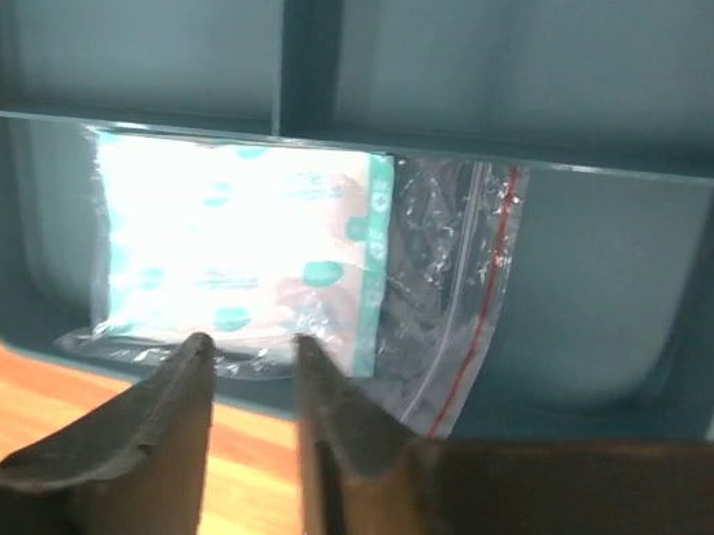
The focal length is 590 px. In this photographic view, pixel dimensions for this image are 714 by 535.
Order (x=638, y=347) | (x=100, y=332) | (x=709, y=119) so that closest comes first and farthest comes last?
(x=709, y=119) < (x=638, y=347) < (x=100, y=332)

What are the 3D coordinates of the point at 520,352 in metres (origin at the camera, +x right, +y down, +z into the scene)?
(0.044, 0.023, 0.168)

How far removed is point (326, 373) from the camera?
0.111 m

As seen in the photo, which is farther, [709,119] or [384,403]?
[384,403]

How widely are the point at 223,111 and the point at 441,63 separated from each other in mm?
60

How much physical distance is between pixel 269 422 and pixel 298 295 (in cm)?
5.7

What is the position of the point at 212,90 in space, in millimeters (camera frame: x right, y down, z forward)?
(-41, -50, 162)

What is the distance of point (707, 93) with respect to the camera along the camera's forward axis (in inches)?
5.49

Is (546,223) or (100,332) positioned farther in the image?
(100,332)

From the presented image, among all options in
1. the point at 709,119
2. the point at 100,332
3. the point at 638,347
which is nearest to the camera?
the point at 709,119

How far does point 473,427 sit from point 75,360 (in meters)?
0.121

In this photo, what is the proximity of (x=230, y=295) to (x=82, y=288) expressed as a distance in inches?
2.39

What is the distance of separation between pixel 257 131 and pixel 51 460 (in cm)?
10.7

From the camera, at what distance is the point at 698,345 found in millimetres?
149

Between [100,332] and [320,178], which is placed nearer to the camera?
[320,178]

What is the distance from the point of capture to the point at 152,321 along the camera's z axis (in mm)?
177

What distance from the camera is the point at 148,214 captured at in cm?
17.5

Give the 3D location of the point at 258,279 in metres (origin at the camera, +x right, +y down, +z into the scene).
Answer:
(-0.029, 0.003, 0.170)

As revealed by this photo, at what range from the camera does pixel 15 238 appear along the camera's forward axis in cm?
18.8

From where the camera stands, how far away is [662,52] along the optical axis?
0.454 feet

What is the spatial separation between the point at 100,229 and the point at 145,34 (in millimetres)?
63

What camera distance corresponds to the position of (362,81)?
154 mm

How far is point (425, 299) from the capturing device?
163 mm
